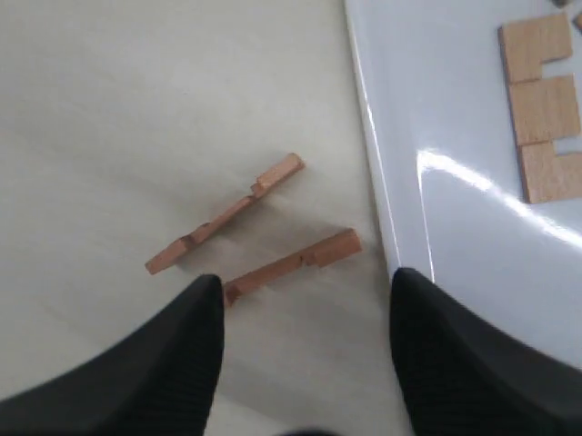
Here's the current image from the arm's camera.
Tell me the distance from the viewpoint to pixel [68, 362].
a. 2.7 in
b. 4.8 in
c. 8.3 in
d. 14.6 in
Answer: c.
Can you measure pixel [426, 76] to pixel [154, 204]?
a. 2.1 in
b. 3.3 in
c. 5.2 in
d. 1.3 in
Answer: c.
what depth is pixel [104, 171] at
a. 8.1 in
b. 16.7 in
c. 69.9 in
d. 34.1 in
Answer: a.
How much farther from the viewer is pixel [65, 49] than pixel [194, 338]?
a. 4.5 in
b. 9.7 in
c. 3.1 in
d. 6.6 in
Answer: a.
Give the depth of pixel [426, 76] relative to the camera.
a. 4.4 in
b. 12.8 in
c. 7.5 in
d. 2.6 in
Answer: c.
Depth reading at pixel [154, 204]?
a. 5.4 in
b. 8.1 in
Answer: b.
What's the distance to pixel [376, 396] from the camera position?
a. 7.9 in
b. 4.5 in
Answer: a.
